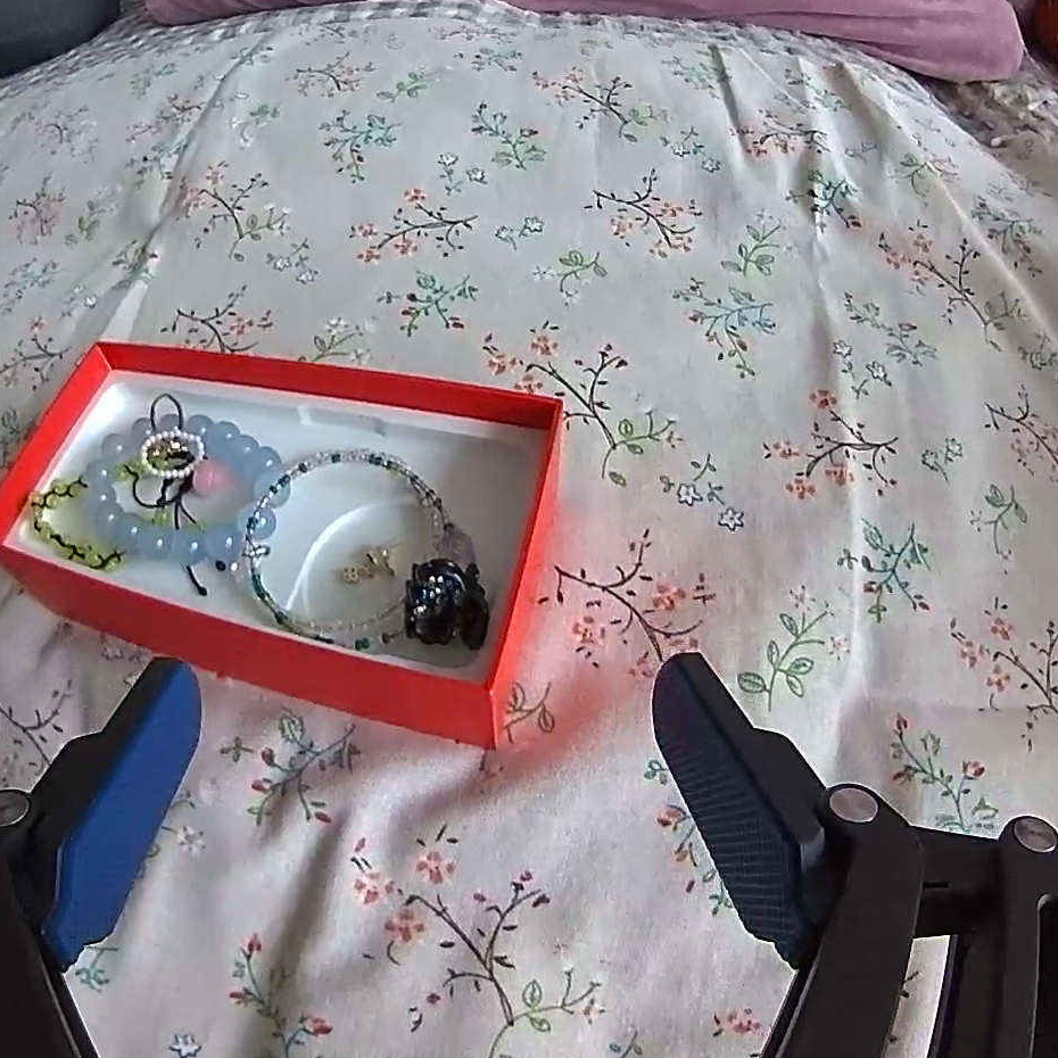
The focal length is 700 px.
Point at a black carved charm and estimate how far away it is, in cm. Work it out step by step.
Position in the image: (444, 602)
Edges: (442, 646), (451, 558)
Size in the image = sqrt((451 - 442)**2 + (646 - 558)**2) = 88 px
True size ~ 2.3 cm
Distance = focal length * true size / size in the image = 700 * 2.3 / 88 = 18.3 cm
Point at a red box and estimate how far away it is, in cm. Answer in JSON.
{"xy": [245, 659], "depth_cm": 19.6}
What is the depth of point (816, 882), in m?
0.060
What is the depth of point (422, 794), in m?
0.190
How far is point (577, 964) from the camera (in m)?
0.157
